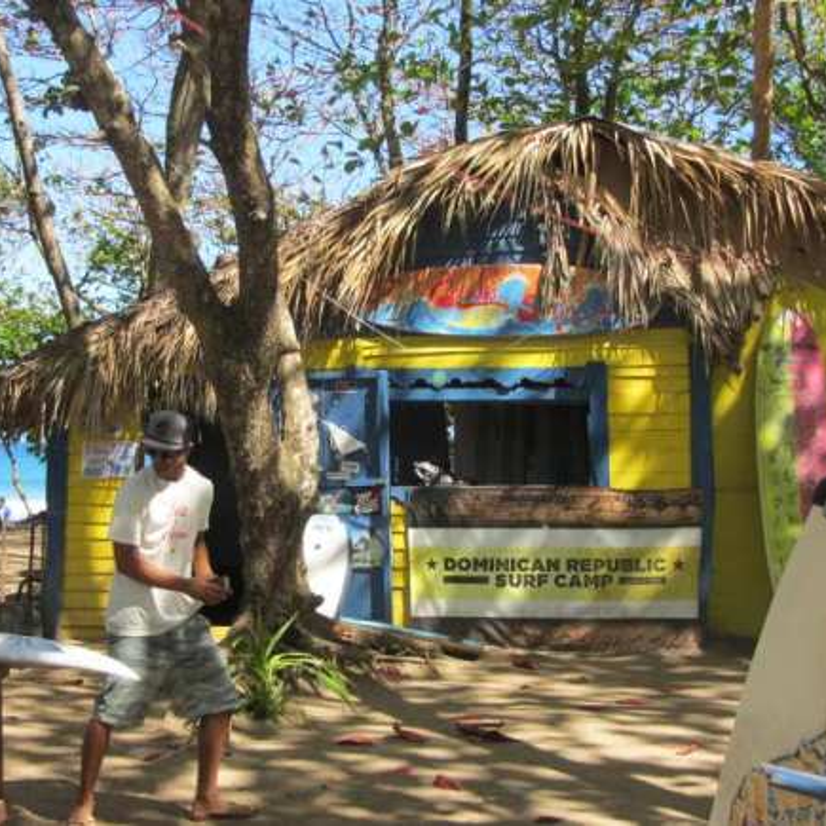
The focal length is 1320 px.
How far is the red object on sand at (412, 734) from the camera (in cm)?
661.7
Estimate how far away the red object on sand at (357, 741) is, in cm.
648.0
